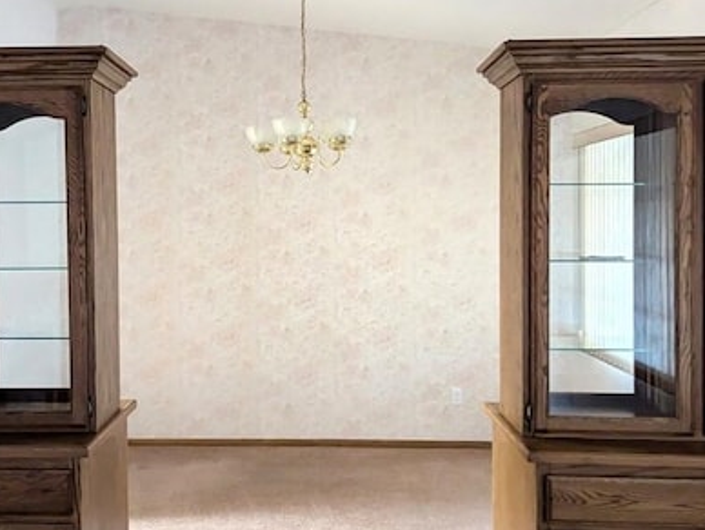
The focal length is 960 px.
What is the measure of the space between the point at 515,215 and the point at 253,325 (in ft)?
12.3

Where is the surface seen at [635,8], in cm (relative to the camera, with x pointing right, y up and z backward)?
(145, 133, -504)

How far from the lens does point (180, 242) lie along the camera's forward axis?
6.54 m

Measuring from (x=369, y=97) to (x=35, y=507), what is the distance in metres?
4.29

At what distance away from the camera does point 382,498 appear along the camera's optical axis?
17.9 feet

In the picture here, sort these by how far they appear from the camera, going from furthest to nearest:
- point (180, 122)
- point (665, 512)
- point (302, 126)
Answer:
point (180, 122)
point (302, 126)
point (665, 512)

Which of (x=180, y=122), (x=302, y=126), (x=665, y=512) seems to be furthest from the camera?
(x=180, y=122)

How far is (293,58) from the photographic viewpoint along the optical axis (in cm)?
652

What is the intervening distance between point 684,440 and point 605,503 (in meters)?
0.32

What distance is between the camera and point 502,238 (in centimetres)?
334

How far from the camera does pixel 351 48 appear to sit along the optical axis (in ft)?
21.4

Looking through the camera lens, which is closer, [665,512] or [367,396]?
[665,512]

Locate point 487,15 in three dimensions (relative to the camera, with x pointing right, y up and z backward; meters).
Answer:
(0.76, 1.41, -5.47)

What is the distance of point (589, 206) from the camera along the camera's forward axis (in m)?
3.02

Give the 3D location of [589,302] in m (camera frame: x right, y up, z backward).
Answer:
(0.73, -0.11, -3.02)

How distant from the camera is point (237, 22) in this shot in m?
6.50

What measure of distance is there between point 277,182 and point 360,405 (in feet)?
5.36

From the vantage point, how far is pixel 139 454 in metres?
6.37

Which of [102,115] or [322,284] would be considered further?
[322,284]

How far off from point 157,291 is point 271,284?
0.79 metres

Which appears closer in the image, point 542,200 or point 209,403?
point 542,200

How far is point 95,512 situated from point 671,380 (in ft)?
6.00

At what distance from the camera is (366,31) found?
253 inches
